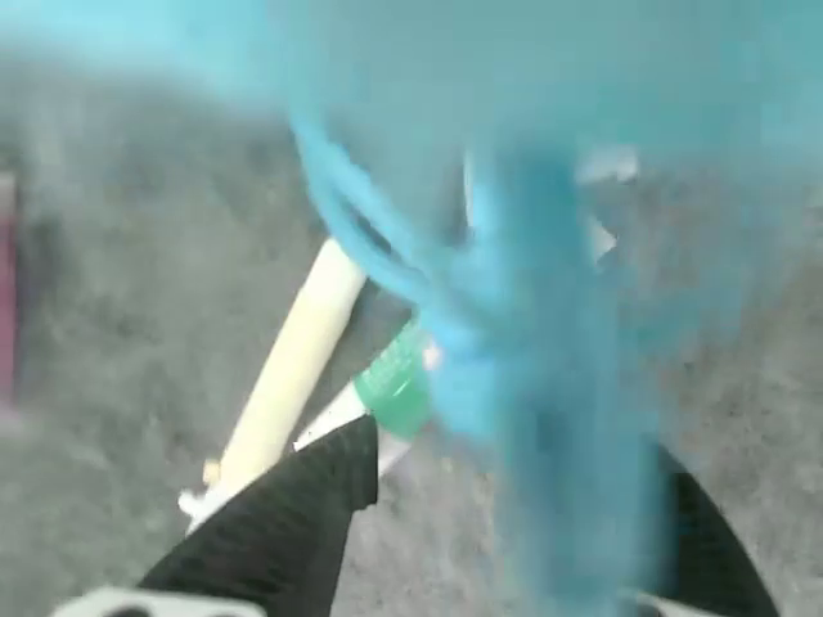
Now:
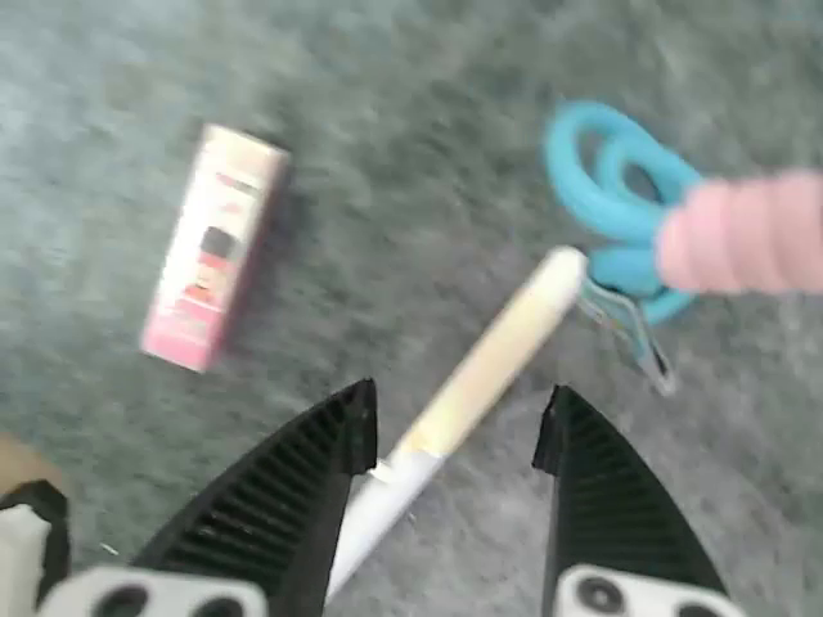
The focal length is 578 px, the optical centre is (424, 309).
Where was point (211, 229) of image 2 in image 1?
out of view
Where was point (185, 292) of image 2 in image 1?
out of view
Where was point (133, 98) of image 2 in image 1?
out of view
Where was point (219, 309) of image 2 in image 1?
out of view
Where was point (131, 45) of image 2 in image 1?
out of view
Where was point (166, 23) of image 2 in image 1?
out of view
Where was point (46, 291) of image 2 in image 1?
out of view
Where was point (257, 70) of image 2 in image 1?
out of view
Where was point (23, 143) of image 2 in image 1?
out of view
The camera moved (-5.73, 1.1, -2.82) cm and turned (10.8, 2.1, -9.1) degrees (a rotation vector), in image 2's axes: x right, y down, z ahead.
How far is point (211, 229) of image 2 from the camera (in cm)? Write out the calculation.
Match in image 1: out of view, so can't triangulate
Depth ~ 13.6 cm
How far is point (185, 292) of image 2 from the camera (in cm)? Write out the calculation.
Match in image 1: out of view, so can't triangulate
Depth ~ 13.9 cm
